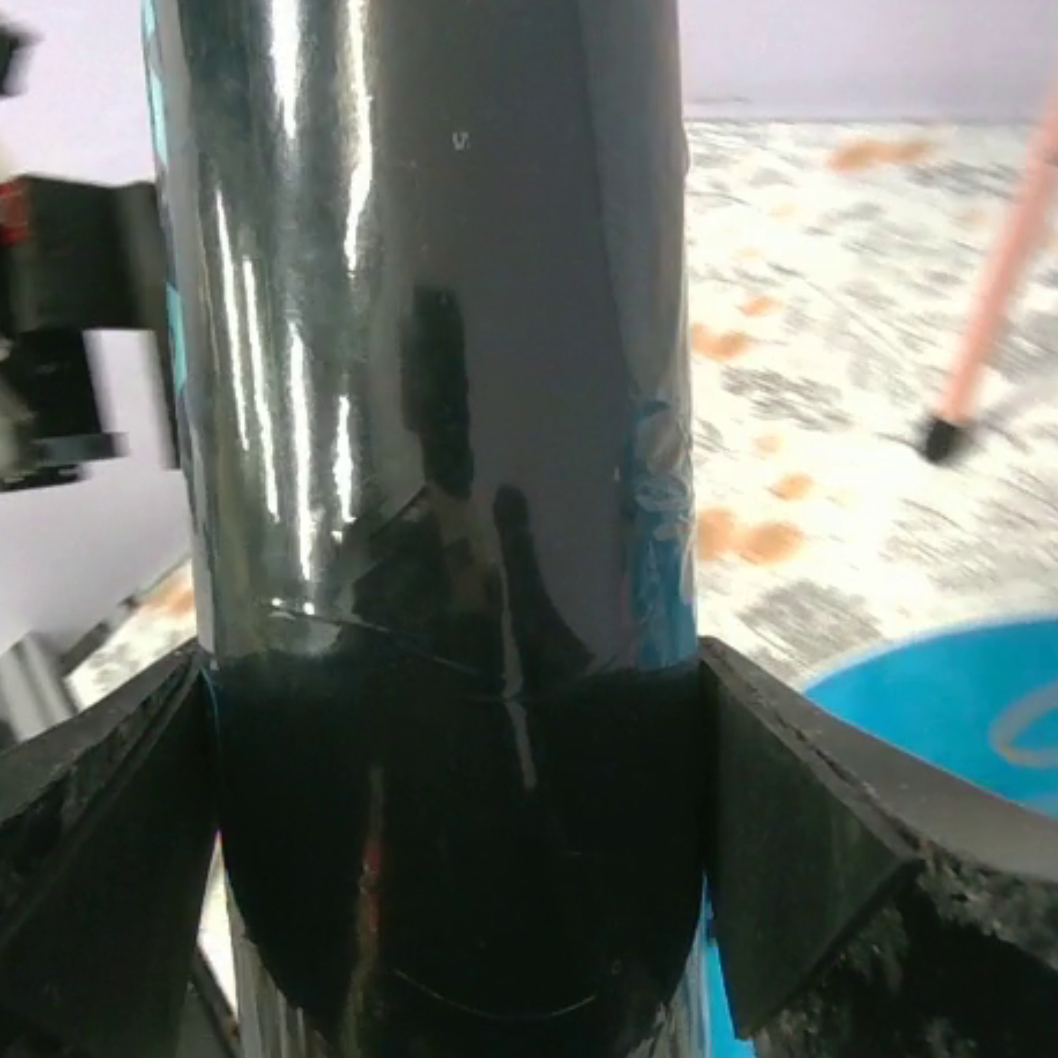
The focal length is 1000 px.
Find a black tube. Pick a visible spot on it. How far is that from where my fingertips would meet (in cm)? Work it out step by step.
Where the fingertips would meet: at (456, 656), depth ≈ 14.9 cm
Black tube: at (421, 135), depth ≈ 10.2 cm
Forward = object depth - fingertip depth = 10.2 - 14.9 = -4.7 cm
Right of the fingertips ≈ -0.3 cm
Down from the fingertips ≈ -5.9 cm
Total distance = √(forward² + right² + down²) = √((-4.7)² + (-0.3)² + (-5.9)²) = 7.5 cm
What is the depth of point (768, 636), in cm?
46.1
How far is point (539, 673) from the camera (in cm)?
11.2
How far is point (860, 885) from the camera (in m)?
0.08
